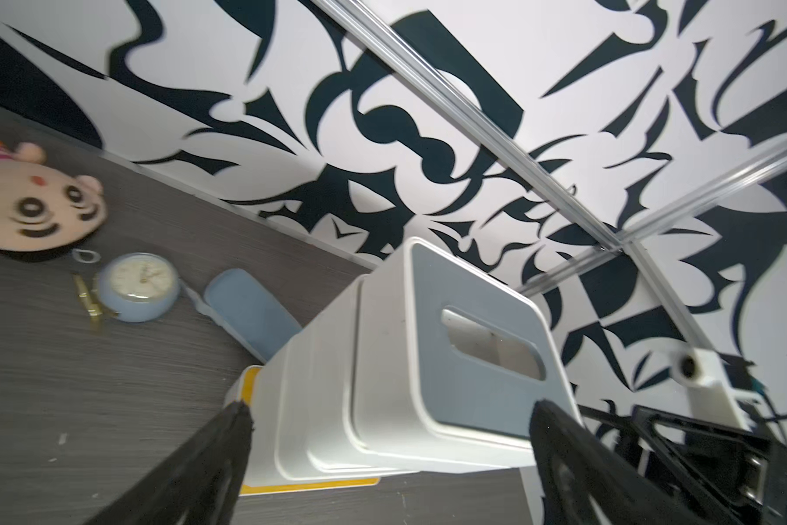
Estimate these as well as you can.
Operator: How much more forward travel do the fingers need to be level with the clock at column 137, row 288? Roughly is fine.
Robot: Approximately 26 centimeters.
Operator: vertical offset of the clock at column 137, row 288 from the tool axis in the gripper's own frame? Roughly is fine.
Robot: Down by 12 centimeters.
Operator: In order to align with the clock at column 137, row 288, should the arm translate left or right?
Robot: Left.
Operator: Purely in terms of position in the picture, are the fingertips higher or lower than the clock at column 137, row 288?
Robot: Lower.
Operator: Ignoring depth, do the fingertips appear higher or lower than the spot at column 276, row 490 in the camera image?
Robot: Higher.
